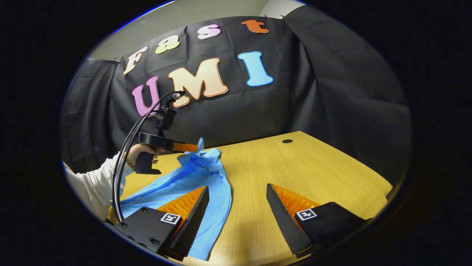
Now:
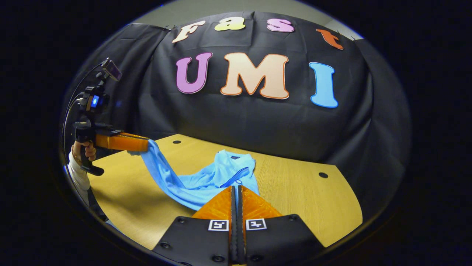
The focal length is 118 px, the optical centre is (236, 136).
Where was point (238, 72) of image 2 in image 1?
[182, 85]
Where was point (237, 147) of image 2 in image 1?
[204, 147]
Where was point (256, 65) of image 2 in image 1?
[194, 74]
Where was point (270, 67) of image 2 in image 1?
[206, 71]
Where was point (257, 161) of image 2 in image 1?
[223, 151]
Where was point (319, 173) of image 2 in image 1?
[283, 141]
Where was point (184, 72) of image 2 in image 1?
[140, 99]
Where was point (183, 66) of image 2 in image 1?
[138, 94]
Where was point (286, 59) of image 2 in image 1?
[217, 60]
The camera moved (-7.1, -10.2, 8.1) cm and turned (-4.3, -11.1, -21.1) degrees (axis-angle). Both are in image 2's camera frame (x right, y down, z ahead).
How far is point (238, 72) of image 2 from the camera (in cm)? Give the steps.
Same point in image 1: (182, 85)
Lens distortion: too large to triangulate
Depth ≈ 55.0 cm
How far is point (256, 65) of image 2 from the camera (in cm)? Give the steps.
Same point in image 1: (194, 74)
Lens distortion: too large to triangulate
Depth ≈ 52.0 cm
